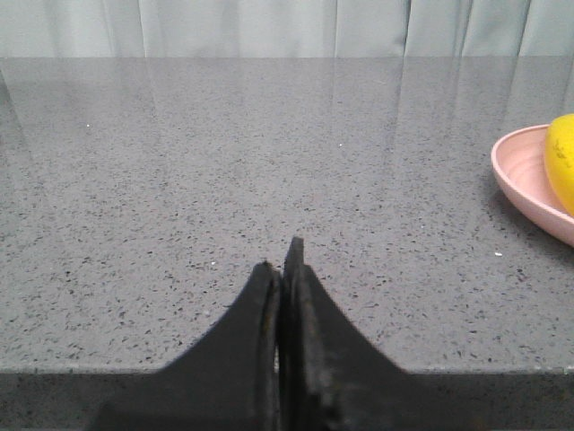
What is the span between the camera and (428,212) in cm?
28.6

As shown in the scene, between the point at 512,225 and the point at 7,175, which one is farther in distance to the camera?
the point at 7,175

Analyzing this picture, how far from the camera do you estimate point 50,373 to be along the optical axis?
0.589 ft

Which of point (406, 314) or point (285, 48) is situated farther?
point (285, 48)

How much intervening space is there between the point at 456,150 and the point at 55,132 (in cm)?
36.9

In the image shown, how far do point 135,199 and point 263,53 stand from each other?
50.1 centimetres

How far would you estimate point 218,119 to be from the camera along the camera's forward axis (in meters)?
0.455

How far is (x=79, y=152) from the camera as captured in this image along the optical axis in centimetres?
38.0

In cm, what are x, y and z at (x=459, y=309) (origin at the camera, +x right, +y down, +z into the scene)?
(8.1, 5.3, 20.8)

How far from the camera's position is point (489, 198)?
300 mm

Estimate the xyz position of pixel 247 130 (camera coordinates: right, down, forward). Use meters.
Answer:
(-0.039, -0.063, 0.425)

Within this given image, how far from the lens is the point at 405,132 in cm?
41.7

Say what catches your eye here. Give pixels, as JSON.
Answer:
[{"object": "plate", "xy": [520, 180]}]

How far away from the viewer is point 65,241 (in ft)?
0.857

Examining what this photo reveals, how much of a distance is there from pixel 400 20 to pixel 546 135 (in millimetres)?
456

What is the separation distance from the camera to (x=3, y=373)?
0.179 m

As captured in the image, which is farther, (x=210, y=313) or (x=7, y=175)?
(x=7, y=175)
